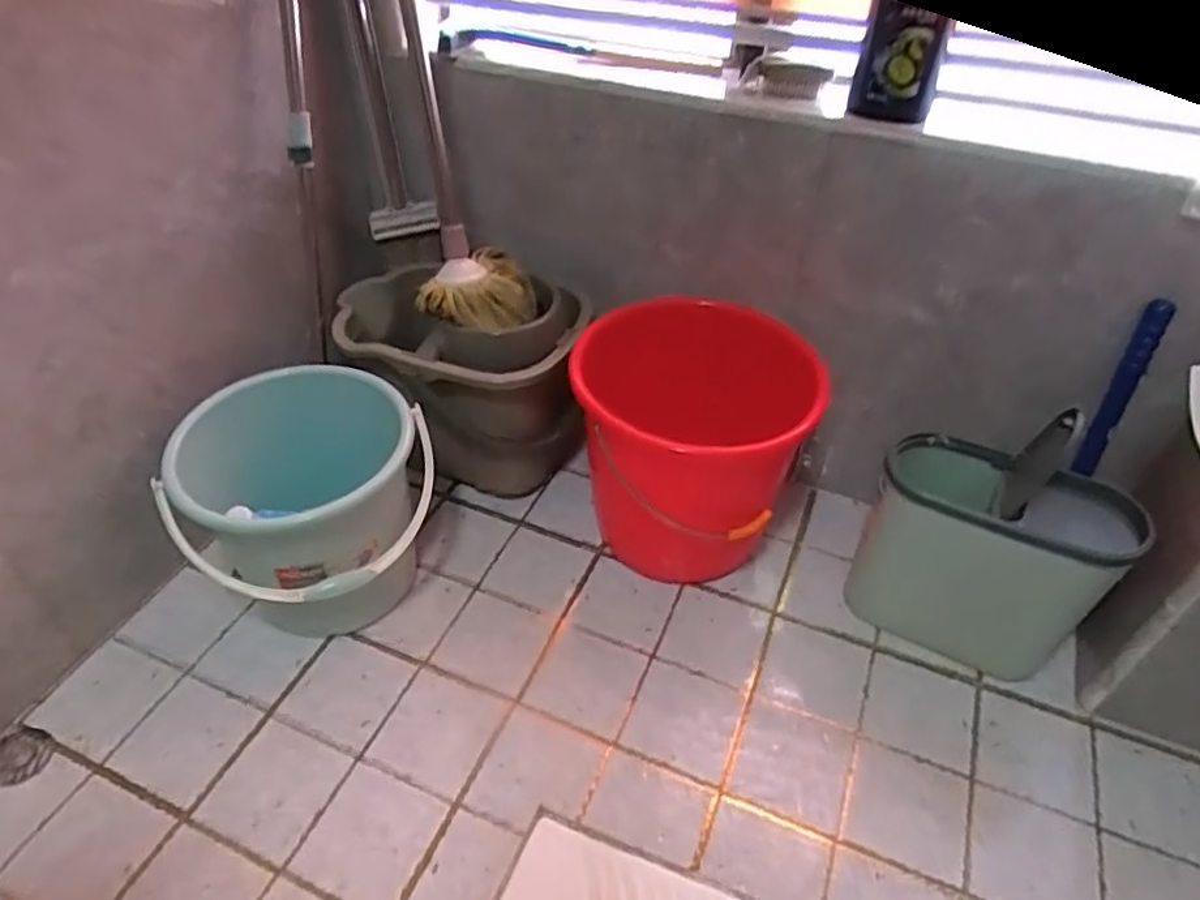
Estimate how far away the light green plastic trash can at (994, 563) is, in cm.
104.3
